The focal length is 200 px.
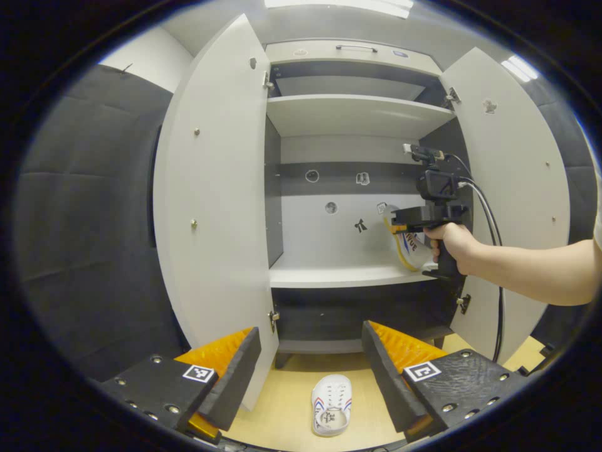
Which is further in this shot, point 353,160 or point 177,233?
point 353,160

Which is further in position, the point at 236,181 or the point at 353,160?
the point at 353,160

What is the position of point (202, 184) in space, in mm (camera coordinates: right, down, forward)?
(-98, -46, 178)

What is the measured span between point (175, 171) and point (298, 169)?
1.765ft

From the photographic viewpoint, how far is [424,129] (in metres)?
0.488

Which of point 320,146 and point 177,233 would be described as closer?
point 177,233

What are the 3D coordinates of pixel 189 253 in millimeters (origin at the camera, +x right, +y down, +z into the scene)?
(-99, 28, 156)

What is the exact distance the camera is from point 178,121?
0.125m

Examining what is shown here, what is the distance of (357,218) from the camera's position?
0.623 m

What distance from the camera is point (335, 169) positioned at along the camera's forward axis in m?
0.621

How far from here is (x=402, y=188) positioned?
1.933ft

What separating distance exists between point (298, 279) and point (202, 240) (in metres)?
0.249

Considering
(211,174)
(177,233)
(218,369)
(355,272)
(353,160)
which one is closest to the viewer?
(218,369)

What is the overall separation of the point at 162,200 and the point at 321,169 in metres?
0.563

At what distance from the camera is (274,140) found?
55.2 cm

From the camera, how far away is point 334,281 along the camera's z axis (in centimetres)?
36.5

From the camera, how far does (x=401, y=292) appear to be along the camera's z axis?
0.577m

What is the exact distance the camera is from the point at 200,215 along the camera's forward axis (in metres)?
0.179

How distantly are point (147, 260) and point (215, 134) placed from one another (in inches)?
31.17

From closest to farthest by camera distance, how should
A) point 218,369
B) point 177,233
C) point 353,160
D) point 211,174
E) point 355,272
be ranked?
point 218,369 → point 177,233 → point 211,174 → point 355,272 → point 353,160

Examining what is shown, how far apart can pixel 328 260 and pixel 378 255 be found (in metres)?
0.167

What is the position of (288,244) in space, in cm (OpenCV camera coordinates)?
(-4.1, 7.0, 66.7)

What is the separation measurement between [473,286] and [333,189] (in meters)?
0.517
